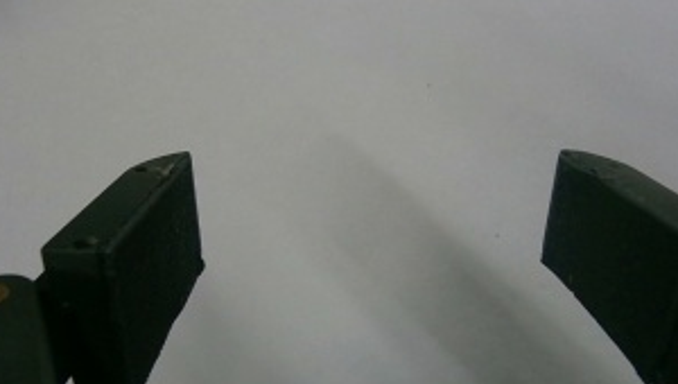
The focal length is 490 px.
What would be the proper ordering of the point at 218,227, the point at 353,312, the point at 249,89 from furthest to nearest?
the point at 249,89
the point at 218,227
the point at 353,312

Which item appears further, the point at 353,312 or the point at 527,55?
the point at 527,55

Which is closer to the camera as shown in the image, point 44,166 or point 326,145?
point 326,145

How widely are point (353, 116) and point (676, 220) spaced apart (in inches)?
4.44

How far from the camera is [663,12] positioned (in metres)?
0.16

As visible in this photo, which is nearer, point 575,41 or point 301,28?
point 575,41

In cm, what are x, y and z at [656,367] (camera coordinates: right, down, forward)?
(4.9, 2.7, 7.6)

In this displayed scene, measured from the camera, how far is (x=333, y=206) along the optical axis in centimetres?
15.8

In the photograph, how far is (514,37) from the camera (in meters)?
0.17

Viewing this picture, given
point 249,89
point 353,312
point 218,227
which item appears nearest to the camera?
point 353,312

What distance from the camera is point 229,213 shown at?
0.543 feet

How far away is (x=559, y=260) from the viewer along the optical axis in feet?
0.33

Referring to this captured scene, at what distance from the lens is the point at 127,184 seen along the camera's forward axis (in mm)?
89

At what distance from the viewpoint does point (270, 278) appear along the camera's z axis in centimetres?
15.2

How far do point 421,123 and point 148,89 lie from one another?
4.38 inches

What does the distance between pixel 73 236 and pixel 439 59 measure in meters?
0.14

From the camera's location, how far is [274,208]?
0.533ft

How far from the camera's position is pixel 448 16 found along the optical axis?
181mm

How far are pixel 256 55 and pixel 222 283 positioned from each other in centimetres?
9.1

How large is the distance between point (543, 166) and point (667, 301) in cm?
8.1

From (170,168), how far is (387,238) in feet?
0.25

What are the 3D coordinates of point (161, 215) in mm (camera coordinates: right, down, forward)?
(-31, 4, 86)

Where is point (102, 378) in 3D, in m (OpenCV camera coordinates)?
(-0.036, 0.028, 0.074)
